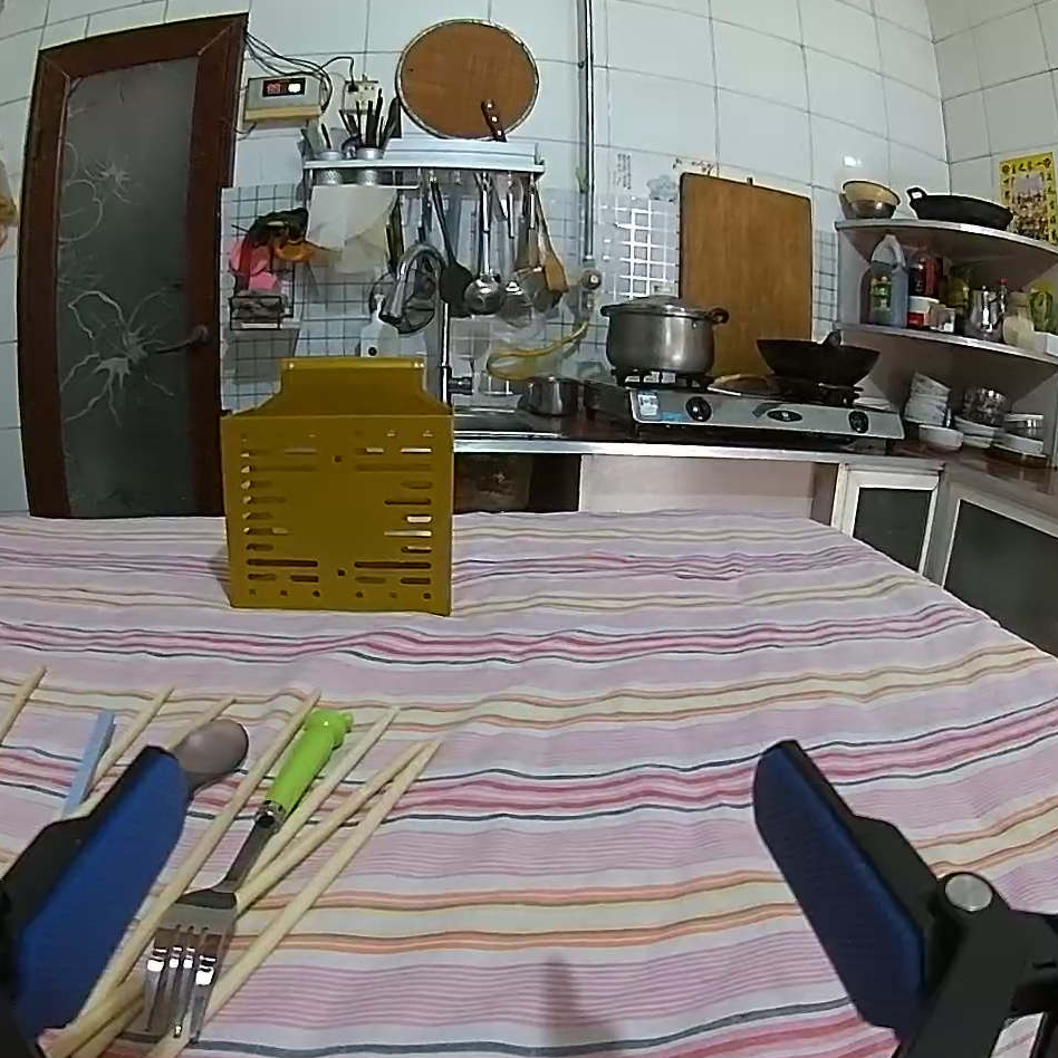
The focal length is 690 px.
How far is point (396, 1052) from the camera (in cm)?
14.7
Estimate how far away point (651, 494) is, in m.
1.321
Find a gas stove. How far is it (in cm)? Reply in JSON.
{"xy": [751, 409], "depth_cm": 132.9}
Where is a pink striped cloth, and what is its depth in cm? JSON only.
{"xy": [565, 1023], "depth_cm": 15.7}
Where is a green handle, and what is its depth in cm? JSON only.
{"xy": [324, 731], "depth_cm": 29.6}
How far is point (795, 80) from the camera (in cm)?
157.9
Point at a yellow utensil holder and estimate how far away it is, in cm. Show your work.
Position in the image: (336, 474)
Opposite edges: (224, 483), (452, 486)
Size in pixels = sqrt((452 - 224)**2 + (486 - 483)**2) = 228 px
Actual size ~ 15.1 cm
Distance from the camera = focal length * actual size / size in pixels = 690 * 15.1 / 228 = 45.7 cm
